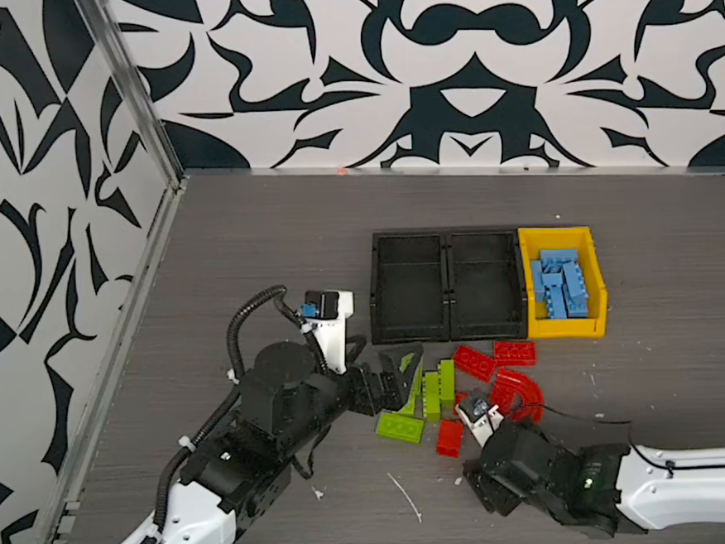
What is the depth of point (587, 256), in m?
1.036
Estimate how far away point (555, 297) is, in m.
1.023
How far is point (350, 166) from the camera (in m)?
1.274
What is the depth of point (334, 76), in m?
1.113
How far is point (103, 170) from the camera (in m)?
1.049
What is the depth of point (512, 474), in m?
0.649
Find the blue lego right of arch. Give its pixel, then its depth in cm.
(576, 304), 102.4 cm
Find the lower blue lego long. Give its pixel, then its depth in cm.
(549, 281), 102.9 cm
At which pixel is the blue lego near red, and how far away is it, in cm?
(573, 281), 101.6 cm
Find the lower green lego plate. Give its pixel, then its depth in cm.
(394, 426), 90.7 cm
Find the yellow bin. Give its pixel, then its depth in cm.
(540, 326), 97.8 cm
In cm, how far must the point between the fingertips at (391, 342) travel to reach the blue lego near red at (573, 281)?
36.2
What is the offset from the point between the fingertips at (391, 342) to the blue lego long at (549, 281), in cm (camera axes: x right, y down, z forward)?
23.9, -6.0, 23.9
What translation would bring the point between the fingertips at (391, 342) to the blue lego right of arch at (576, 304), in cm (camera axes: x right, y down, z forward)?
28.3, -2.4, 23.5
